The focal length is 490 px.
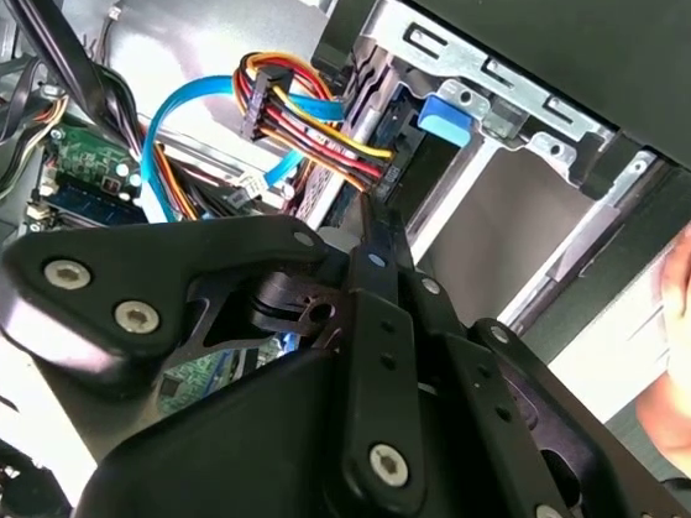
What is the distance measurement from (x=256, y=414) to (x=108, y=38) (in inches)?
11.53

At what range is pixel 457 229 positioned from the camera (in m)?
0.302

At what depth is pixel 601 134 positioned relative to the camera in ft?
0.489

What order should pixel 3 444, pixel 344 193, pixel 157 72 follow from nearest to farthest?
pixel 344 193, pixel 157 72, pixel 3 444

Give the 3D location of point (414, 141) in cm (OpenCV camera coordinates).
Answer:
(2.3, -3.9, 16.4)

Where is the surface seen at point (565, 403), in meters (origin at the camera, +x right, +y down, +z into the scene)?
(0.047, 0.031, 0.104)

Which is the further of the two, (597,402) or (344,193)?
(597,402)

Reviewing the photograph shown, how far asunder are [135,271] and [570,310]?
15.1 centimetres

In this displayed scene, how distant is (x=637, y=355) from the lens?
0.423m

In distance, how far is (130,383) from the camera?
0.068 m

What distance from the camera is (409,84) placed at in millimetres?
161

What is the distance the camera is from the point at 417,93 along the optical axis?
15.5cm

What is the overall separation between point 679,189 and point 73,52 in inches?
8.37

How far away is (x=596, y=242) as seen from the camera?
6.51 inches

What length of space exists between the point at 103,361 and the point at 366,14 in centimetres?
11.0

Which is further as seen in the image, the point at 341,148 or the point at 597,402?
the point at 597,402

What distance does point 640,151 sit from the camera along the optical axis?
0.153 metres

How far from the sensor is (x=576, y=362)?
0.425 m

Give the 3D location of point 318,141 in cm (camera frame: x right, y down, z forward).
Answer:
(-0.9, -3.8, 15.9)

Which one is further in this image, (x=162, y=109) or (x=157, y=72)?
(x=157, y=72)

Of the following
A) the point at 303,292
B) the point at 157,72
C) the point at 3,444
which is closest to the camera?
the point at 303,292

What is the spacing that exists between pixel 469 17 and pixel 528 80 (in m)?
0.026

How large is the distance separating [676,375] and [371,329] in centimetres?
43.4
